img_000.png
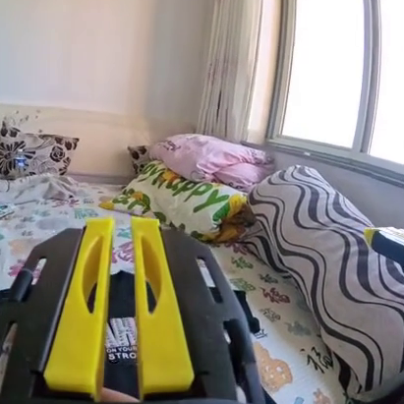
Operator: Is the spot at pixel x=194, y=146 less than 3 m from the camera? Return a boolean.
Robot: True
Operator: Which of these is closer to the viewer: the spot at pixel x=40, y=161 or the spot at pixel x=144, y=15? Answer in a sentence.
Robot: Between the spot at pixel x=40, y=161 and the spot at pixel x=144, y=15, the one closer to the camera is the spot at pixel x=40, y=161.
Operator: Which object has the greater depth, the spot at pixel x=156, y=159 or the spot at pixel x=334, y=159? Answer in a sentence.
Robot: Of the spot at pixel x=156, y=159 and the spot at pixel x=334, y=159, the one with the larger depth is the spot at pixel x=156, y=159.
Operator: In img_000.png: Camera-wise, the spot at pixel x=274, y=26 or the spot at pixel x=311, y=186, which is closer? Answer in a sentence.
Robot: From the camera's viewpoint, the closer of the spot at pixel x=274, y=26 and the spot at pixel x=311, y=186 is the spot at pixel x=311, y=186.
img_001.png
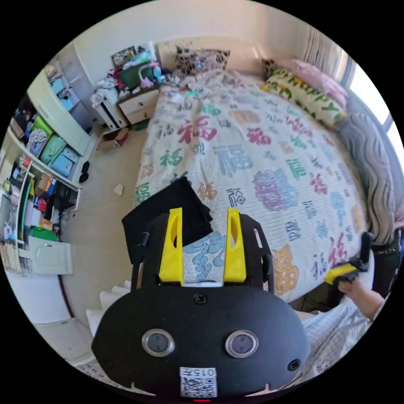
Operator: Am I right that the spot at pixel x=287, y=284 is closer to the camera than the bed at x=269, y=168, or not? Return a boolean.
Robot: True
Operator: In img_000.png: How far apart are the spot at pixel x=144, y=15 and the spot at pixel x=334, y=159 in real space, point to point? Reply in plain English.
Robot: Straight-line distance, the spot at pixel x=144, y=15 to the spot at pixel x=334, y=159: 2.49 m.
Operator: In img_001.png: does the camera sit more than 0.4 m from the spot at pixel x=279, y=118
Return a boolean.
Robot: True
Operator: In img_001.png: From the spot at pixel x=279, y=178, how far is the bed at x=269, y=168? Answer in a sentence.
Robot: The distance of the spot at pixel x=279, y=178 from the bed at x=269, y=168 is about 0.07 m.
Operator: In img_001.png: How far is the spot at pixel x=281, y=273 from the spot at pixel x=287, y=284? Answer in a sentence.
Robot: Measured in 3D, the distance from the spot at pixel x=281, y=273 to the spot at pixel x=287, y=284 is 0.06 m.
